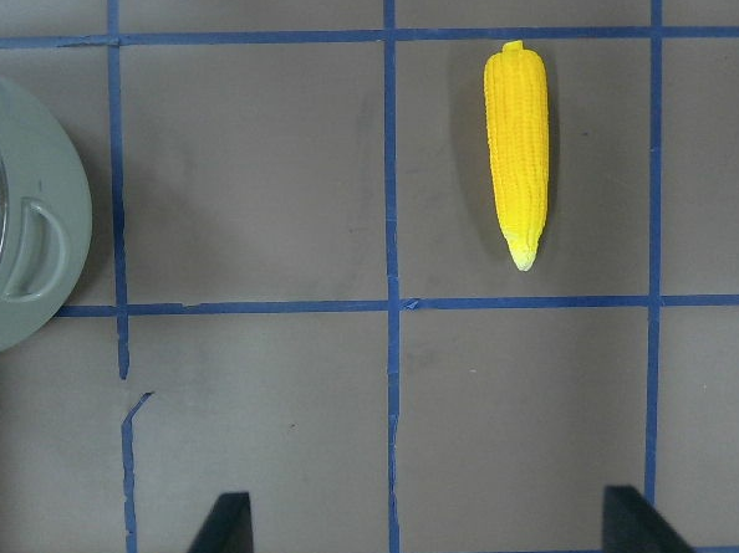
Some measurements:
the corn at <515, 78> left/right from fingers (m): right: 0.095
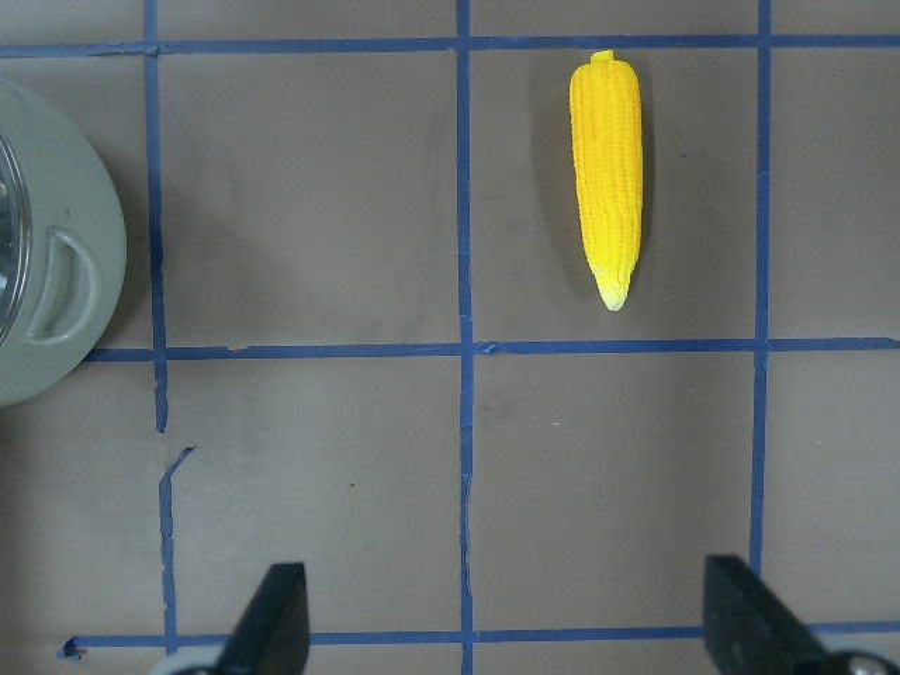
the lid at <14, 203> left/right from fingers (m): left: 0.268
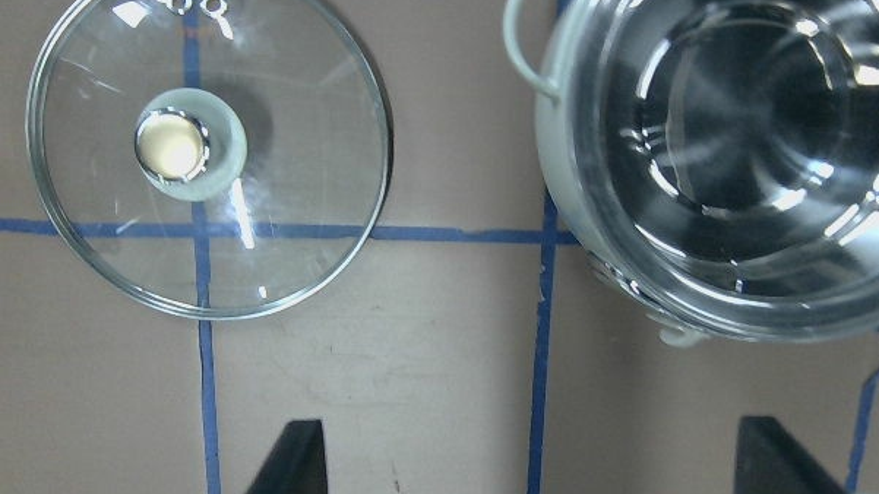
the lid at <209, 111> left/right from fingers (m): left: 0.179
